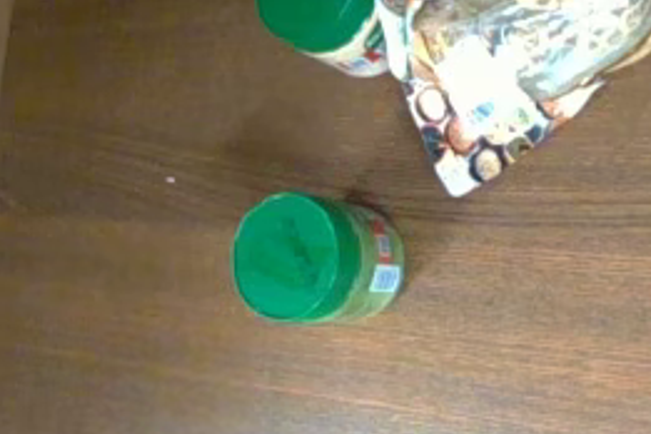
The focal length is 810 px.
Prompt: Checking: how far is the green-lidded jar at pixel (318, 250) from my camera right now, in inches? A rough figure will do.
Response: 16 inches.

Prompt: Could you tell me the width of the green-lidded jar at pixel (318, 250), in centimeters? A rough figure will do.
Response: 6 centimeters.

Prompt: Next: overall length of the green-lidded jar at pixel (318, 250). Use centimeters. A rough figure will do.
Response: 9 centimeters.

